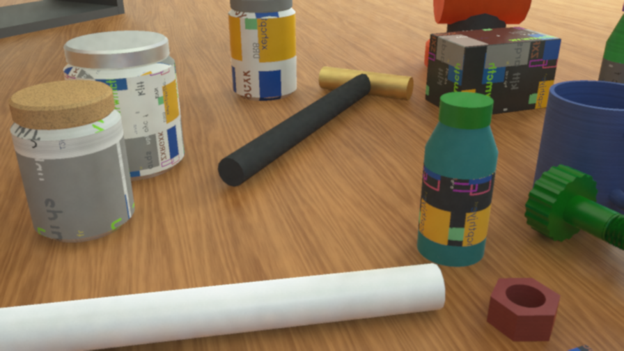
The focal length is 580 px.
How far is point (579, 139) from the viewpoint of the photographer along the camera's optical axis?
394 mm

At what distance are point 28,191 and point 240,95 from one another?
12.88 inches

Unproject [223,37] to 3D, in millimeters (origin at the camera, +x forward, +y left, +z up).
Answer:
(991, 151, 237)

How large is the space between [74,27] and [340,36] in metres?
0.50

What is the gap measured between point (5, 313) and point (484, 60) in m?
0.48

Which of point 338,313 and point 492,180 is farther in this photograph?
point 492,180

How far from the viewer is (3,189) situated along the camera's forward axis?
0.46 metres

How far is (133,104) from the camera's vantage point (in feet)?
1.46

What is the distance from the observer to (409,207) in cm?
42.9

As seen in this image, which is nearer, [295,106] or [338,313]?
[338,313]

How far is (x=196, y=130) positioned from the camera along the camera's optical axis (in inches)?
22.83

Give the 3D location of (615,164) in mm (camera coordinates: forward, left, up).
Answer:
(392, -206, 7)

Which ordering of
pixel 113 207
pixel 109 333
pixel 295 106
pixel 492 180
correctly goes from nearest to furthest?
pixel 109 333
pixel 492 180
pixel 113 207
pixel 295 106

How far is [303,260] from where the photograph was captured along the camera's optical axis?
36.7 centimetres

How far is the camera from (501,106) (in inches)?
24.26

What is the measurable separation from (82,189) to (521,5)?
1.897 feet

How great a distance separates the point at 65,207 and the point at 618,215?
344 millimetres

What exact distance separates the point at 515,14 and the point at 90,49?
52.9 centimetres

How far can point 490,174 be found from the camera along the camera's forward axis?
0.34 m

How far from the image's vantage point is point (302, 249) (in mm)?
378

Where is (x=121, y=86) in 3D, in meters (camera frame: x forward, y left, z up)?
(0.435, 0.143, 0.067)

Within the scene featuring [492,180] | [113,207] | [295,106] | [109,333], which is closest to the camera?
[109,333]

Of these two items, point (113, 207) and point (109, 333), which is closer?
point (109, 333)
